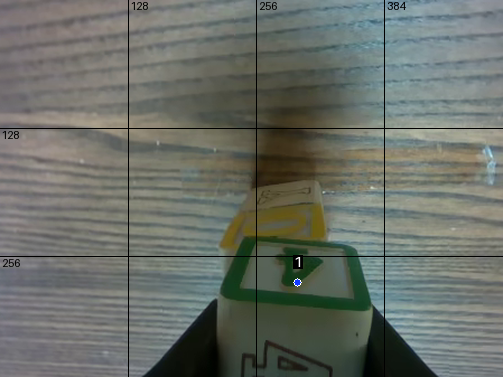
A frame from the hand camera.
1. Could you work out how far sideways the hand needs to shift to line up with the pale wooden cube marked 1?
0.1 cm to the left
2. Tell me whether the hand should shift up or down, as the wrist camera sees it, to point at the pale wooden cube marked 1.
up
